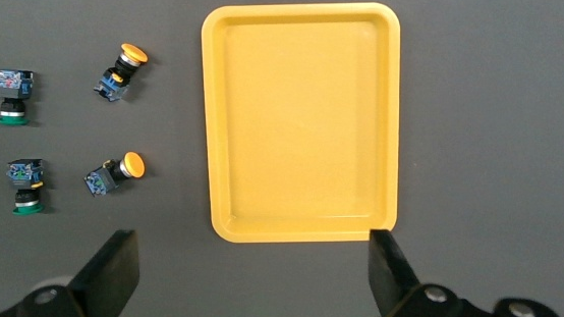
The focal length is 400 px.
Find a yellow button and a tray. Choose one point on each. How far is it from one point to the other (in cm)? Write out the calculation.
Yellow button: pixel (136, 54), depth ≈ 53.5 cm
Tray: pixel (301, 77), depth ≈ 55.7 cm
Gap across the image ≈ 22.8 cm
Depth gap = 55.7 − 53.5 = 2.2 cm
Total distance = √(gap across the image² + depth gap²) = √(22.8² + 2.2²) = 22.9 cm
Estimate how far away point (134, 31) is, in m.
0.56
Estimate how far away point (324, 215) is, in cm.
58.5
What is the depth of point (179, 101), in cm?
57.1
